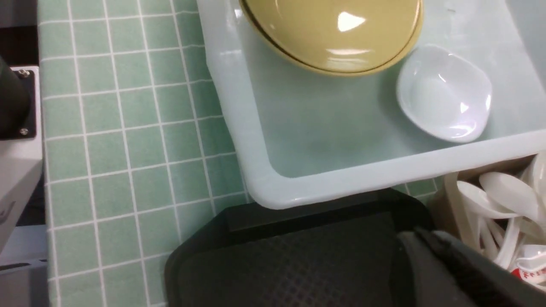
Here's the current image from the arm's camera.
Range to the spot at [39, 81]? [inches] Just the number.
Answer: 17.0
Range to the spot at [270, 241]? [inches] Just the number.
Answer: 16.7
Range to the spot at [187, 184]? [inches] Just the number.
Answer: 16.8
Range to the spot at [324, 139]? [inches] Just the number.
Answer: 18.6
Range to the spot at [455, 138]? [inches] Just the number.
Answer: 18.3
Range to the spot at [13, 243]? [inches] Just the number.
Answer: 31.4
